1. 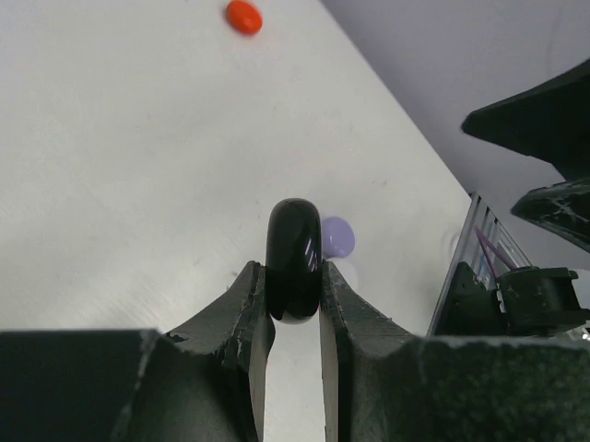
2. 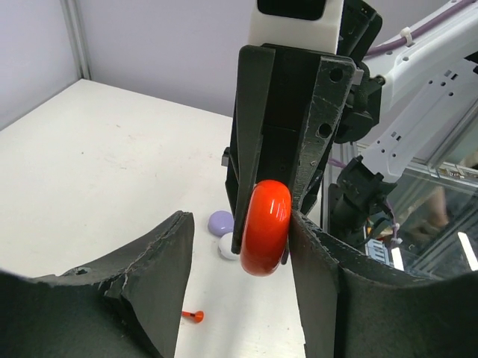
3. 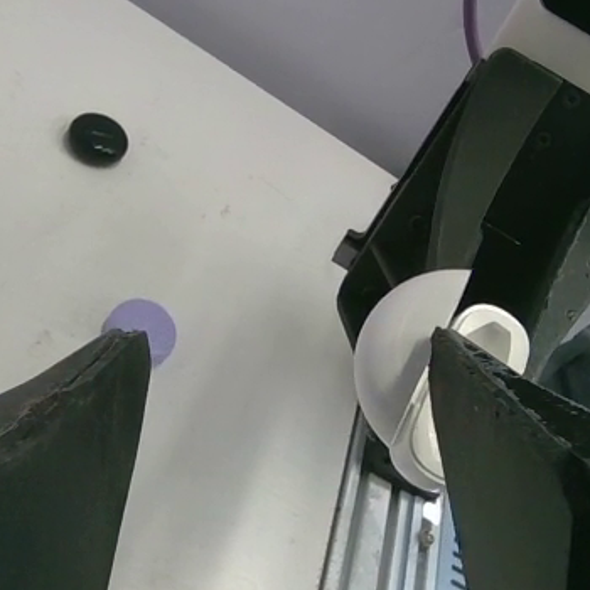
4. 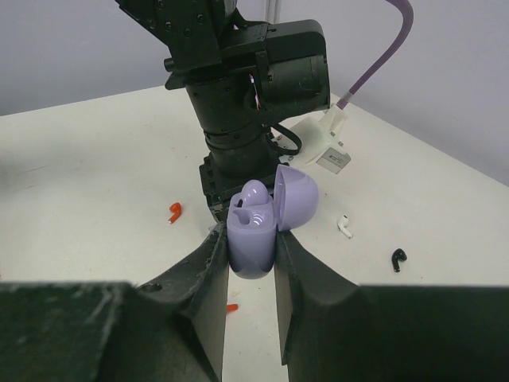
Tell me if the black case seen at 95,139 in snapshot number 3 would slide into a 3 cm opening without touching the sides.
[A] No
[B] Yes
A
